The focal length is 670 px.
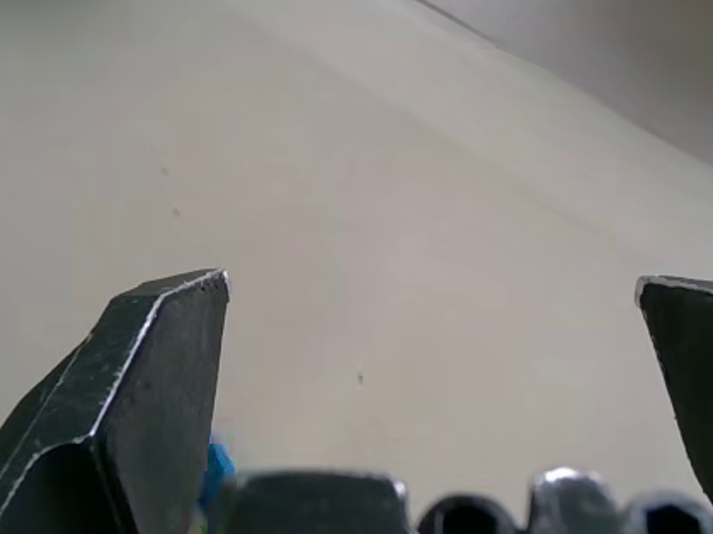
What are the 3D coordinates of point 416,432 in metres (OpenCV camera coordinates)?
(0.014, 0.040, 0.159)

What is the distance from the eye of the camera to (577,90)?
0.784 ft

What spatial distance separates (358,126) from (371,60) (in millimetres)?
31

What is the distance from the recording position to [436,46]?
0.24 m

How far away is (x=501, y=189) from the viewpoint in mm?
208

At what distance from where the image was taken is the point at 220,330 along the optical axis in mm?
101

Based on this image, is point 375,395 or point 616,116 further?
point 616,116

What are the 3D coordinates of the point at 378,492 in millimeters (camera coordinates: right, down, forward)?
(2, 18, 52)

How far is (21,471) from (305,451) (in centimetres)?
10.0

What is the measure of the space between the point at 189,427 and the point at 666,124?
0.22 metres

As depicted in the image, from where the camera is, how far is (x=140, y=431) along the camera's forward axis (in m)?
0.07

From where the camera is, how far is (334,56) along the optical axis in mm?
227

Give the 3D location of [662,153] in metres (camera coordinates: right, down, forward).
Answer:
(0.107, -0.040, 0.230)

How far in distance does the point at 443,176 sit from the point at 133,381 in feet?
0.51

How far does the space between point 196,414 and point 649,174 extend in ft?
0.62

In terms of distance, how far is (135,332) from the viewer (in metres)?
0.07

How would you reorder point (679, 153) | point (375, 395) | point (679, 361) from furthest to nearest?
point (679, 153) > point (375, 395) > point (679, 361)

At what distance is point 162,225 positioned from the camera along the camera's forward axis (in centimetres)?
18.0

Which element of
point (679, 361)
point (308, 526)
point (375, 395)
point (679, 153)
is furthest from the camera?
point (679, 153)

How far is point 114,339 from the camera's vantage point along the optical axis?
71 millimetres

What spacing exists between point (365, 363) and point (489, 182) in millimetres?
77

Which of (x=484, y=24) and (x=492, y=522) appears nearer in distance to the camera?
(x=492, y=522)

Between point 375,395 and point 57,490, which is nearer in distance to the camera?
point 57,490
